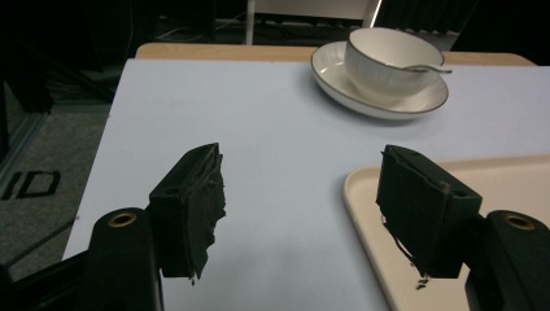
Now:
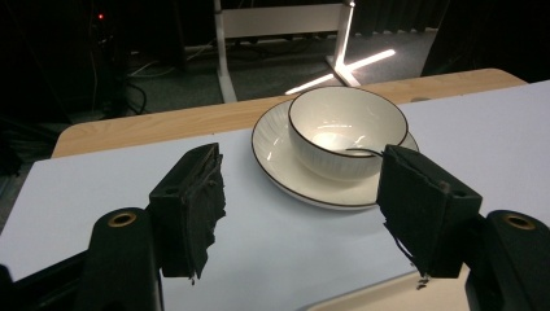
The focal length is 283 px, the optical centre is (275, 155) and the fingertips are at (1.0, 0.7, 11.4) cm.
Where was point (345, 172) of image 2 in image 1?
[391, 86]
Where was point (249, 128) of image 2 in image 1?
[302, 62]
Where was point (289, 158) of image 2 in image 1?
[338, 82]
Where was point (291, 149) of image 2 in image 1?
[342, 73]
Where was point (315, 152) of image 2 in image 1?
[371, 65]
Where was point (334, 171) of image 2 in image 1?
[381, 85]
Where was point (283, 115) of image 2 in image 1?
[333, 54]
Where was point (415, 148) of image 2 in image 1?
[443, 96]
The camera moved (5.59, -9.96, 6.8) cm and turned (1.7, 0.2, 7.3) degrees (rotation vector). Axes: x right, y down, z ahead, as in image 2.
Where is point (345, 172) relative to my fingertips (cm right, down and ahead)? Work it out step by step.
Match in image 1: (391, 86)
Lens distortion: small
With the camera's turn undone = (391, 86) rotated by (-1.7, -0.2, -7.3) degrees = (380, 81)
Shift in y = 81 - 172 = -91 px
Pixels from centre = 81 - 155 = -74 px
Depth = (focal length * move down - pixels from centre * move ahead) / shift = (283 * (-9.96) - (-74) * 6.8) / (-91) = (-2818.68 - (-503.2)) / (-91) = -2315.48 / (-91) = 25.4 cm
Right of the camera = (x - centre x) * depth / focal length = (345 - 275) * 25.4 / 283 = 6.3 cm
Down from the camera = (y - centre y) * depth / focal length = (172 - 155) * 25.4 / 283 = 1.5 cm
From the fingertips = (right, down, depth) - fingertips = (6.3, 1.5, 25.4) - (1.0, 0.7, 11.4) = (5.3, 0.8, 14.0) cm
Between the fingers? no
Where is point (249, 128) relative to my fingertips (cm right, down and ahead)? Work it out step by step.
Match in image 1: (302, 62)
Lens distortion: small
With the camera's turn undone = (302, 62) rotated by (-1.7, -0.2, -7.3) degrees = (289, 69)
Shift in y = 69 - 128 = -59 px
Pixels from centre = 69 - 155 = -86 px
Depth = (focal length * move down - pixels from centre * move ahead) / shift = (283 * (-9.96) - (-86) * 6.8) / (-59) = (-2818.68 - (-584.8)) / (-59) = -2233.88 / (-59) = 37.9 cm
Right of the camera = (x - centre x) * depth / focal length = (249 - 275) * 37.9 / 283 = -3.5 cm
Down from the camera = (y - centre y) * depth / focal length = (128 - 155) * 37.9 / 283 = -3.6 cm
From the fingertips = (right, down, depth) - fingertips = (-3.5, -3.6, 37.9) - (1.0, 0.7, 11.4) = (-4.5, -4.3, 26.5) cm
Between the fingers? no
